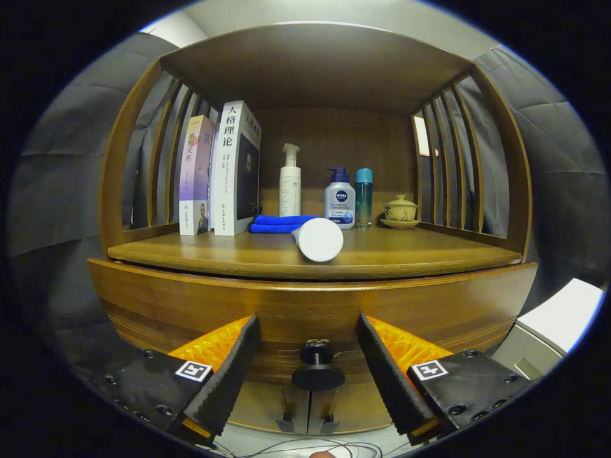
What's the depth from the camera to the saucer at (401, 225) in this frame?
Its depth is about 16.2 inches.
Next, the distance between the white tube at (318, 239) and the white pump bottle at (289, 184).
Around 10.1 inches, point to point.
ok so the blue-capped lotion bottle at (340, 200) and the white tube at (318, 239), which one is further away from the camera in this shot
The blue-capped lotion bottle, I'd say.
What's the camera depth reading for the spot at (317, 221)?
It's roughly 6.7 inches from the lens.
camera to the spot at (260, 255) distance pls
The spot at (260, 255) sits about 7.6 inches away.
